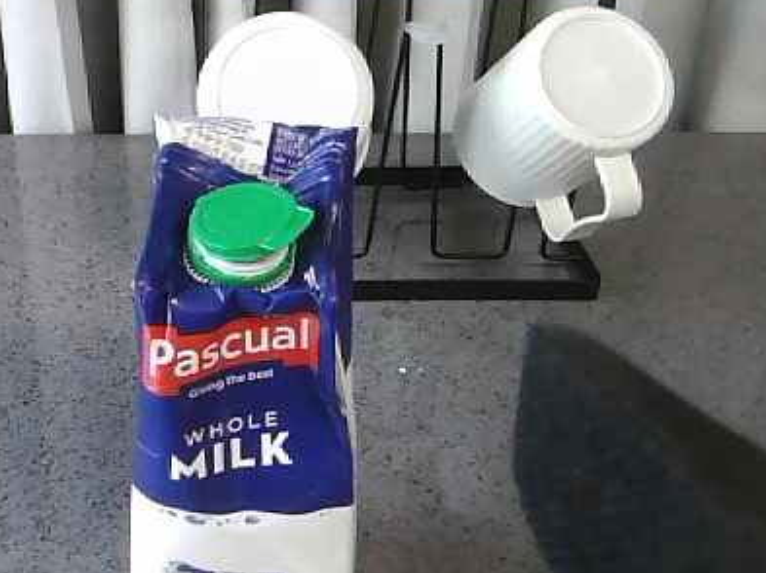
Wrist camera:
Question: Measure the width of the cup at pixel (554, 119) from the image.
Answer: 11.3 cm

